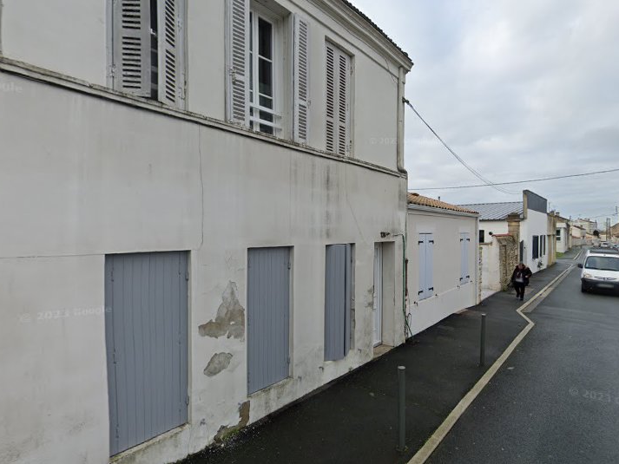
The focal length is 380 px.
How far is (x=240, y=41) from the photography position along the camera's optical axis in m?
4.83

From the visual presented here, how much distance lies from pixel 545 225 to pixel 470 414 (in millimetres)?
27446

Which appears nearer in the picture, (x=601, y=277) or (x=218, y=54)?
(x=218, y=54)

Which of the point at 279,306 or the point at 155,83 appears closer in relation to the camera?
the point at 155,83

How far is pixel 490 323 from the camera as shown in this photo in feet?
32.1

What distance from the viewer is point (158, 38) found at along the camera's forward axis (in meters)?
4.01

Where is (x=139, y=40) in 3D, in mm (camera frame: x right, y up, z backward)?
(-1636, 1874, -3883)

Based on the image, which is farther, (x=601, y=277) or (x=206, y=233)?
(x=601, y=277)

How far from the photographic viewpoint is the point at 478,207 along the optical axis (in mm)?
27406

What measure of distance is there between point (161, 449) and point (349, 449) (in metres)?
1.95

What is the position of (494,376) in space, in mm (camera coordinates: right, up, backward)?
(3193, -2497, -6168)

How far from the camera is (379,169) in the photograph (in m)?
7.23

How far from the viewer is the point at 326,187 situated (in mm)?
5957

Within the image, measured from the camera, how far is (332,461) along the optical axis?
13.1ft

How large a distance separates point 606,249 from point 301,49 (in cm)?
4705

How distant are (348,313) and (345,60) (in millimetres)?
4496

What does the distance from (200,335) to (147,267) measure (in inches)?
36.9

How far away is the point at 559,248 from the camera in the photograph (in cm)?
4293

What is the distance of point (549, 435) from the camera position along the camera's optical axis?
4.28 metres

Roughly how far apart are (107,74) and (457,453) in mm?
5290

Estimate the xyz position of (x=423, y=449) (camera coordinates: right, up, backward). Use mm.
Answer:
(1294, -2460, -4132)

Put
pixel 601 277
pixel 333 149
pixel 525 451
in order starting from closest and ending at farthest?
pixel 525 451 < pixel 333 149 < pixel 601 277

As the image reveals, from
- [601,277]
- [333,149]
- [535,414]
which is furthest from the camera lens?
[601,277]
